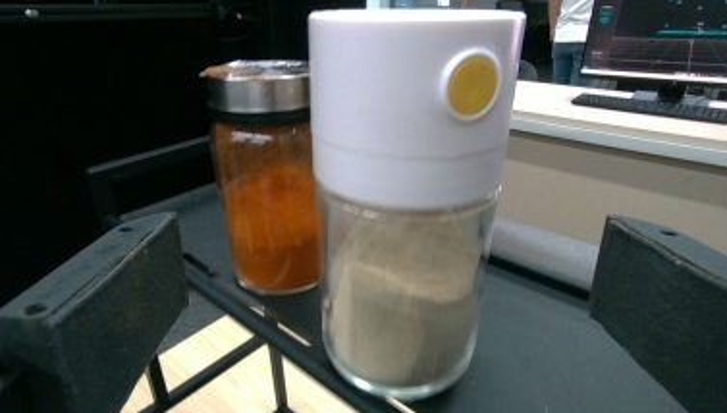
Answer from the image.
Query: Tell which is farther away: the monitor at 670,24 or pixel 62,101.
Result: monitor at 670,24
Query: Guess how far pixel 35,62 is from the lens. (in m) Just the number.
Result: 1.000
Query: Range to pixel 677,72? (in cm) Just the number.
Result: 155.6
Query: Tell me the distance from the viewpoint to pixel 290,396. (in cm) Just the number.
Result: 50.8
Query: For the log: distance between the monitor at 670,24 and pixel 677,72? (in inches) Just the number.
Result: 6.9
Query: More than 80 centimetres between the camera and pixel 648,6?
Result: Yes
